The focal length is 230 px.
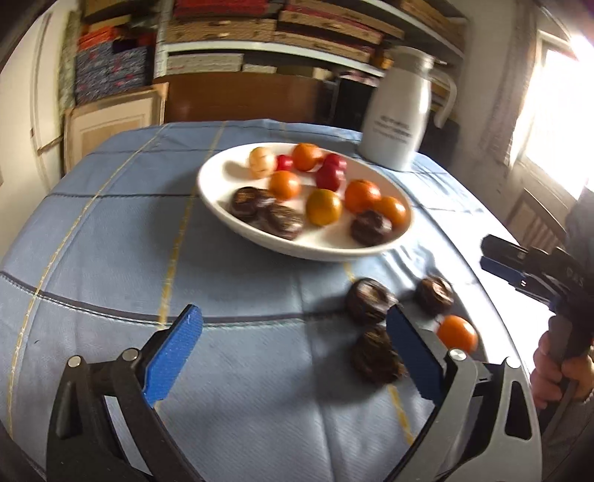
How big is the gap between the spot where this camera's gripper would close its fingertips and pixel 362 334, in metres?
0.056

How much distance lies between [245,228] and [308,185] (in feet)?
0.520

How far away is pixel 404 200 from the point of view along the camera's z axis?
0.875 ft

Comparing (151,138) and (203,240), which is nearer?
(203,240)

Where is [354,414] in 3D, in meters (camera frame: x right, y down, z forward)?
(0.039, 0.108, 0.112)

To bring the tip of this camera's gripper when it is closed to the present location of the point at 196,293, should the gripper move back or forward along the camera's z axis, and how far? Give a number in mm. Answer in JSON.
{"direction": "forward", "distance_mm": 32}

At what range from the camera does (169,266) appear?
0.578 ft

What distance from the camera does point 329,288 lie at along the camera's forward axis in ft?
0.621

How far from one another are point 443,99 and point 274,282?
172.9 centimetres

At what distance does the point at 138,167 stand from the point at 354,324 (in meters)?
0.378

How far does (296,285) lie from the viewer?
0.609 ft

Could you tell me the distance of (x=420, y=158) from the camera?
57.3 centimetres

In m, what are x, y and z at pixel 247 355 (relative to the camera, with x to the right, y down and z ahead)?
(-0.030, 0.073, 0.135)

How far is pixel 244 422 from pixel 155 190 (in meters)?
0.277

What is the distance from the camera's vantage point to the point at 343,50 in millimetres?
867

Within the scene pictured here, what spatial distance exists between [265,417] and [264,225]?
0.476 ft

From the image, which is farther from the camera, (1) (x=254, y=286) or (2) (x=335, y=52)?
(2) (x=335, y=52)

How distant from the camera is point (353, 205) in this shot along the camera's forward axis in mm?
257

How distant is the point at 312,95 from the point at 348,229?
109.6 cm

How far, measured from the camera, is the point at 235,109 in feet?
3.216

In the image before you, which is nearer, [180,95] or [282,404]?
[282,404]

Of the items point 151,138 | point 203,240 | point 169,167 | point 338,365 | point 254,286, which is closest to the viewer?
point 338,365

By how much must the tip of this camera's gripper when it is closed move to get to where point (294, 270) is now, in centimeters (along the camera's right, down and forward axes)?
(0.1, -1.2, 6.8)

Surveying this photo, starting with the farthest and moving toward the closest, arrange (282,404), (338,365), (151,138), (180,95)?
(180,95), (151,138), (338,365), (282,404)

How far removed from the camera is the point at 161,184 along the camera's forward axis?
0.267 metres

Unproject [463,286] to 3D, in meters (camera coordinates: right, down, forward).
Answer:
(0.205, 0.051, 0.216)

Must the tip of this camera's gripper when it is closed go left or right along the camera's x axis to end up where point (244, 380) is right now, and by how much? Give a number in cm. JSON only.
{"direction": "left", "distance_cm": 3.0}
